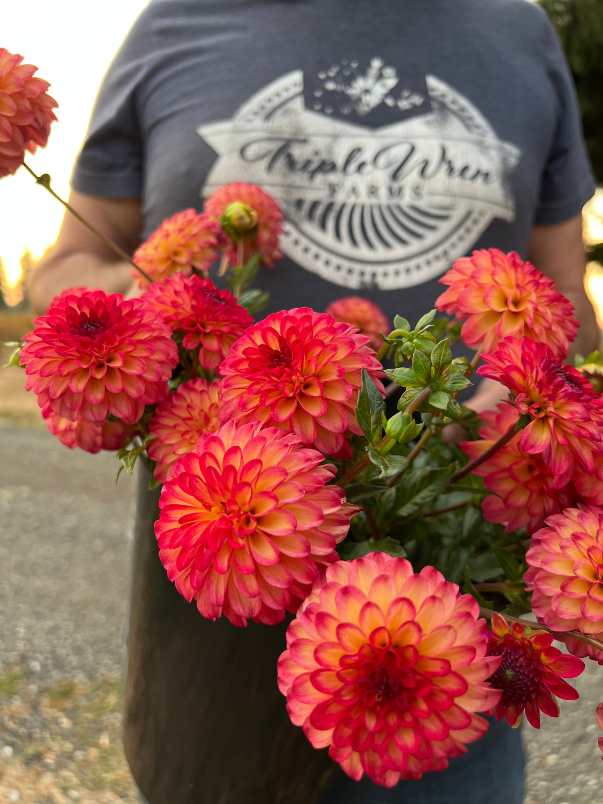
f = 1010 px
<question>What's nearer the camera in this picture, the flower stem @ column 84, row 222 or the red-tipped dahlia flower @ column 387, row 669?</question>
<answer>It's the red-tipped dahlia flower.</answer>
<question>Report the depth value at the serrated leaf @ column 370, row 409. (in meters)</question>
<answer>0.558 m from the camera.</answer>
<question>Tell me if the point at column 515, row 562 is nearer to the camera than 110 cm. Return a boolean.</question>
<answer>true</answer>
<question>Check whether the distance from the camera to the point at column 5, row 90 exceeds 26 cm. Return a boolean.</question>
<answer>true</answer>
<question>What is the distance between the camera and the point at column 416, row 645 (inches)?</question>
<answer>20.1 in from the camera.</answer>
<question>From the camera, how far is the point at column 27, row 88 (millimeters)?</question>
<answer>Maybe 627 mm.</answer>
